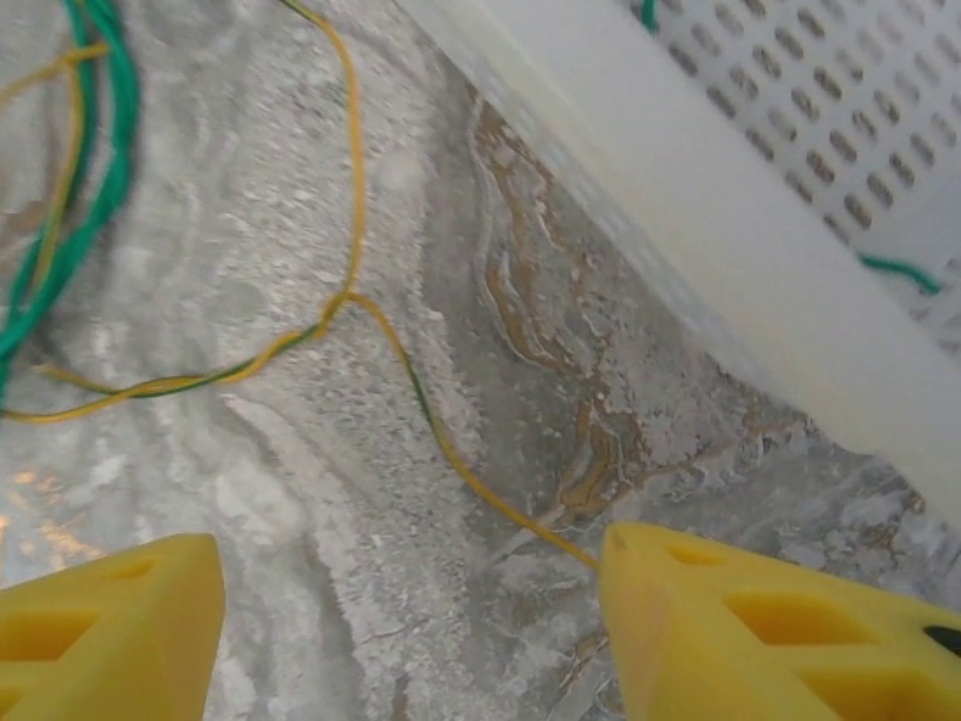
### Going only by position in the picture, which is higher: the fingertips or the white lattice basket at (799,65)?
The white lattice basket at (799,65).

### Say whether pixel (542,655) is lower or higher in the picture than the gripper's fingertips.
Lower.

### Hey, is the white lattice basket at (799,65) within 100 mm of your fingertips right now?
No.

